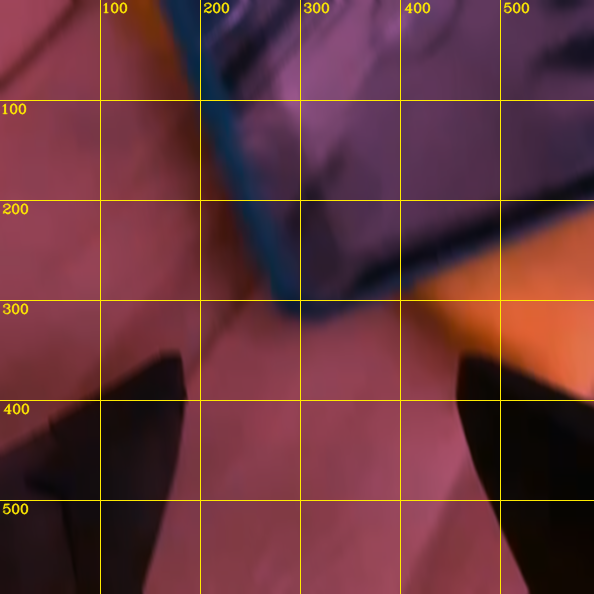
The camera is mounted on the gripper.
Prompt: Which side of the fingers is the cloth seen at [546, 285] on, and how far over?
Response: Right by 0.060 metres

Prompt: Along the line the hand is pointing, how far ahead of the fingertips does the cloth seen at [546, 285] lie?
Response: Around 0.040 metres

